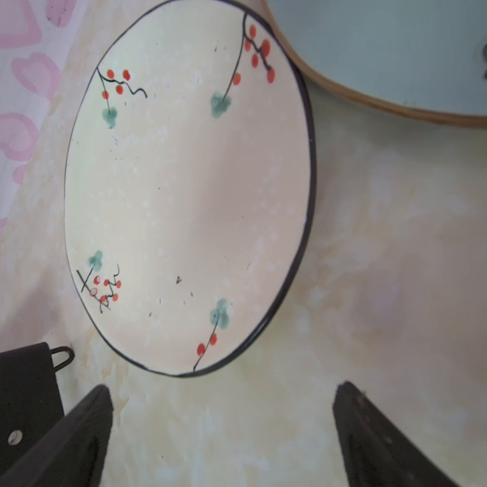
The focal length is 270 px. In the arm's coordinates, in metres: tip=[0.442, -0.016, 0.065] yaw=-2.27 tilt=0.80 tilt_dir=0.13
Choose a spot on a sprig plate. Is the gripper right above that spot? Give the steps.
Sprig plate: at (187, 190)
Where the gripper would land: (281, 354)
Offset right in the picture ≈ -0.059 m
Offset up in the picture ≈ 0.085 m
Picture right, in the arm's axes = (cos(yaw), sin(yaw)) = (cos(-2.27), sin(-2.27)) = (-0.644, -0.765)
Picture up, in the arm's axes = (-sin(yaw), cos(yaw)) = (0.765, -0.644)
Move = offset right × picture right + offset up × picture up = -0.059 × (-0.644, -0.765) + 0.085 × (0.765, -0.644) = (0.103, -0.010) m
Goal = tip + move = (0.442, -0.016) + (0.103, -0.010) = (0.545, -0.026) m
Distance to move = √(0.103² + (-0.010)²) = 0.103 m
Lined up (within 0.02 m)? 0.103 ≥ 0.02, so no
